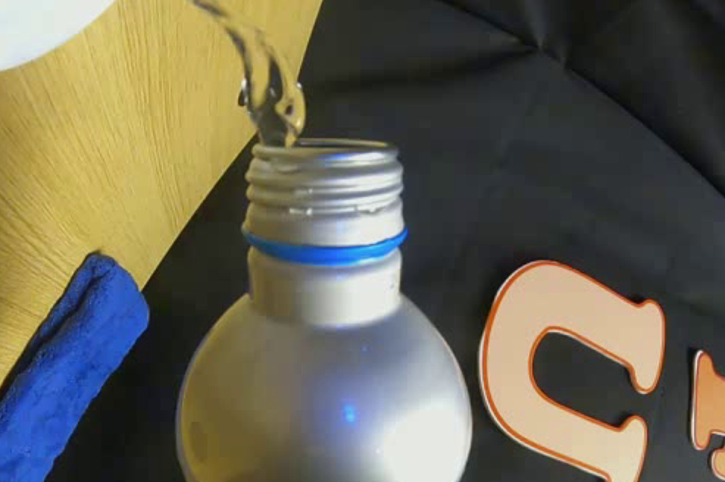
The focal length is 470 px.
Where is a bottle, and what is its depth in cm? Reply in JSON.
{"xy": [322, 410], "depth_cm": 7.2}
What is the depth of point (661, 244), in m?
0.556
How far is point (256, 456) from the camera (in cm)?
7.3
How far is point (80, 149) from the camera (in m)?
0.251
